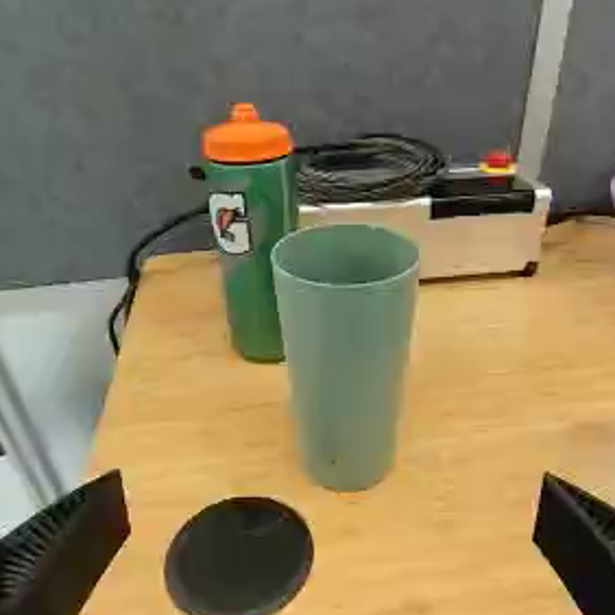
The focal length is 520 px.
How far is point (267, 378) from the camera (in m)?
0.490
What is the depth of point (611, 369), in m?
0.485
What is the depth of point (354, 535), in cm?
34.6
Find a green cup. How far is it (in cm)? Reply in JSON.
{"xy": [360, 352], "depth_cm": 29.4}
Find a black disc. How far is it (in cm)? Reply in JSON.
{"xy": [238, 559], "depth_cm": 33.0}
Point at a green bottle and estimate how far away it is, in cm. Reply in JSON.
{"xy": [249, 151], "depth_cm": 40.0}
